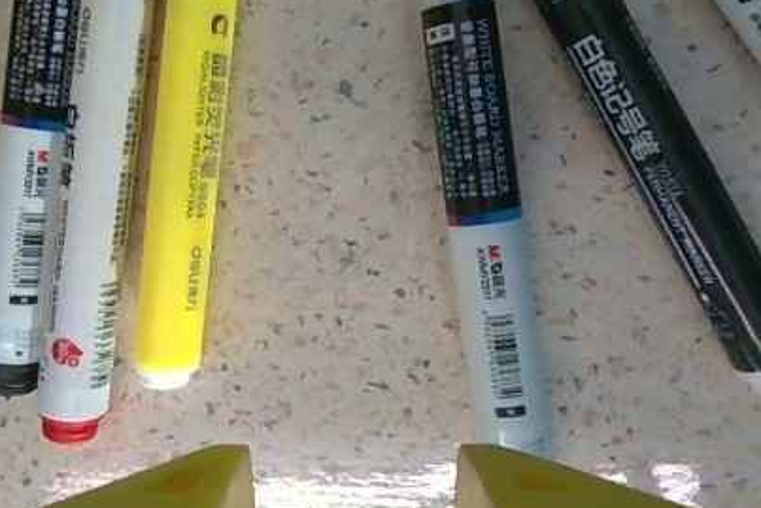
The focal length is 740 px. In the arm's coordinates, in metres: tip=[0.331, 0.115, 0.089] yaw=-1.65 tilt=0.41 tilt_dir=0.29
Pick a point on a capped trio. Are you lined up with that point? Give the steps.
Capped trio: pixel (104, 106)
Spot straight below the gripper: (404, 332)
Error right in the picture: about -0.063 m
Error up in the picture: about 0.051 m
Picture right, in the arm's axes = (cos(yaw), sin(yaw)) = (cos(-1.65), sin(-1.65)) = (-0.079, -0.997)
Picture up, in the arm's axes = (-sin(yaw), cos(yaw)) = (0.997, -0.079)
Move = error right * picture right + error up * picture up = -0.063 * (-0.079, -0.997) + 0.051 * (0.997, -0.079) = (0.056, 0.059) m
New position = tip + move = (0.331, 0.115) + (0.056, 0.059) = (0.387, 0.174) m
Distance to move = sqrt(0.056^2 + 0.059^2) = 0.081 m
Lined up (within 0.02 m)? 0.081 >= 0.02, so no
